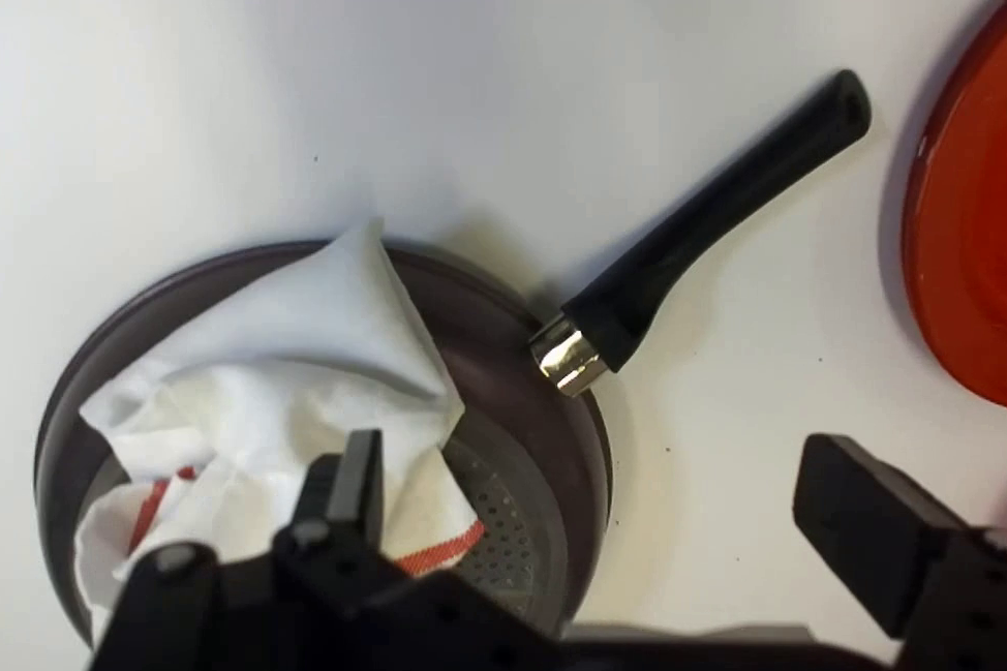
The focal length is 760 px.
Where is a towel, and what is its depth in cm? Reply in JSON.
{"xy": [298, 403], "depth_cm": 28.2}
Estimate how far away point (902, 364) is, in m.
0.430
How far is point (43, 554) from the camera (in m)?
0.378
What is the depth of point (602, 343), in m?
0.344
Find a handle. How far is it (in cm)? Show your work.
Position in the image: (712, 211)
Edges: (546, 375), (868, 96)
Apparent size = sqrt((868 - 546)**2 + (375 - 96)**2) = 426 px
Actual size ~ 20.0 cm
Depth = focal length * actual size / apparent size = 760 * 20.0 / 426 = 35.7 cm
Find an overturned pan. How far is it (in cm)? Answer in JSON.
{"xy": [505, 403], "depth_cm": 33.7}
